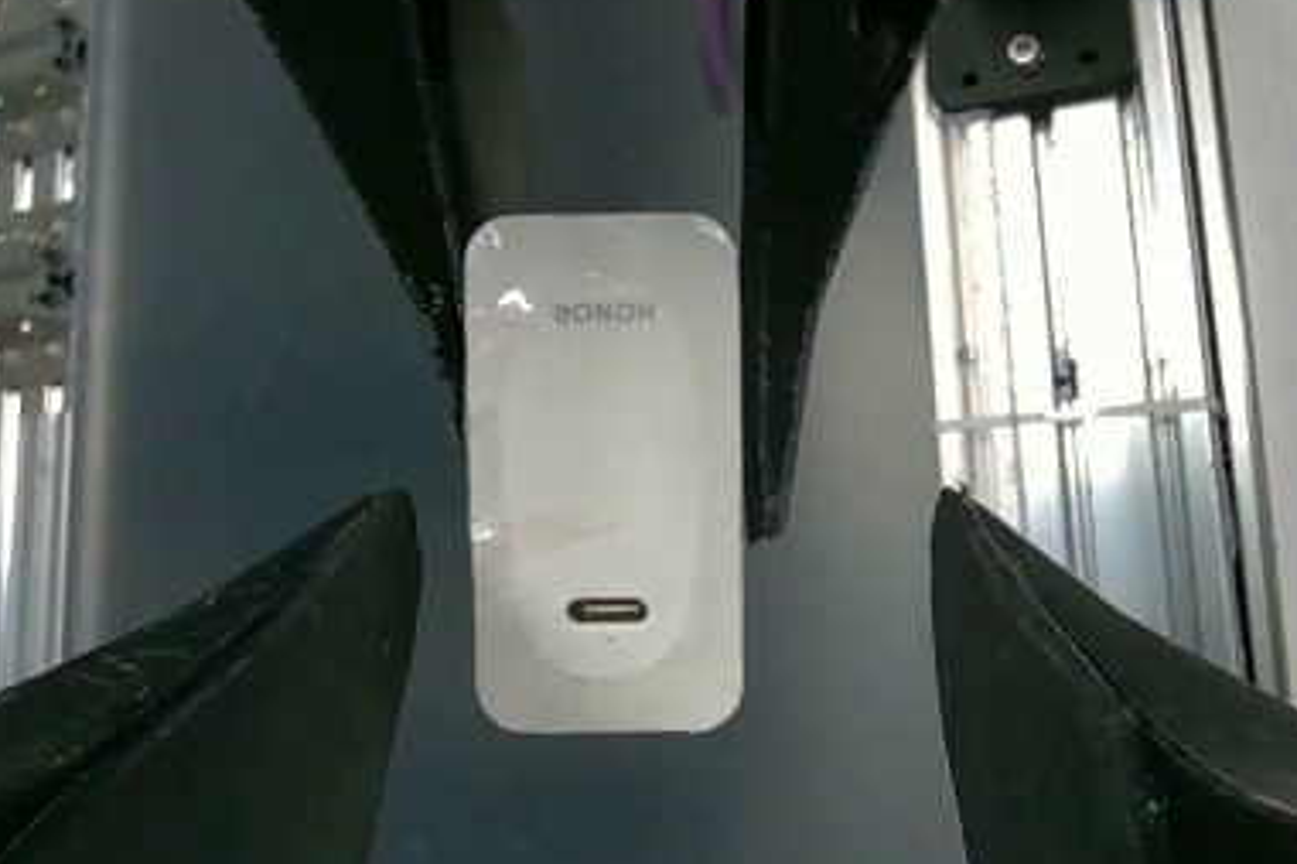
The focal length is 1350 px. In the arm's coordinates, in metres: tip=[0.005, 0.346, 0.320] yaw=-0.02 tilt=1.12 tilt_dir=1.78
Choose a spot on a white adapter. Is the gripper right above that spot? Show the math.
White adapter: pixel (602, 315)
Where the gripper would land: (668, 518)
Gap right in the picture ≈ 0.000 m
Gap up in the picture ≈ 0.020 m
Picture right, in the arm's axes = (cos(yaw), sin(yaw)) = (cos(-0.02), sin(-0.02)) = (1.000, -0.020)
Picture up, in the arm's axes = (-sin(yaw), cos(yaw)) = (0.020, 1.000)
Move = gap right × picture right + gap up × picture up = 0.000 × (1.000, -0.020) + 0.020 × (0.020, 1.000) = (0.000, 0.020) m
Target = tip + move = (0.005, 0.346) + (0.000, 0.020) = (0.005, 0.366) m
Distance to move = √(0.000² + 0.020²) = 0.02000 m
Lined up (within 0.02 m)? 0.02000 ≥ 0.02, so no
